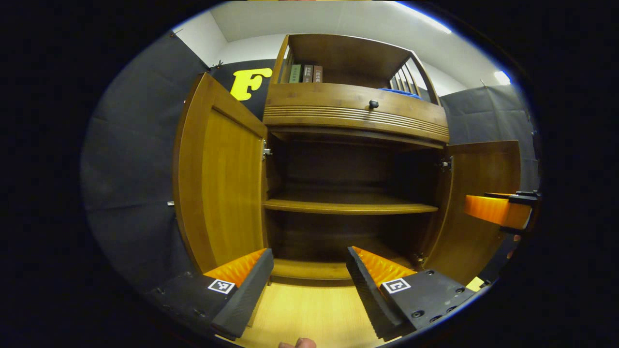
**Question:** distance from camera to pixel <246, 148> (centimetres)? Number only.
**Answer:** 25.9

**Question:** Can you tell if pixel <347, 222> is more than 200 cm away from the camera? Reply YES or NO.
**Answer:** NO

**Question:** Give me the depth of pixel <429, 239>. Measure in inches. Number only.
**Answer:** 14.4

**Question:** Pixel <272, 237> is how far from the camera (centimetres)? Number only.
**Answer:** 48.9

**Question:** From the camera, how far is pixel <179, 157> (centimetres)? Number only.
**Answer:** 9.4

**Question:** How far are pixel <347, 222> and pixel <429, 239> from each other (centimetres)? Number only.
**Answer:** 44.9

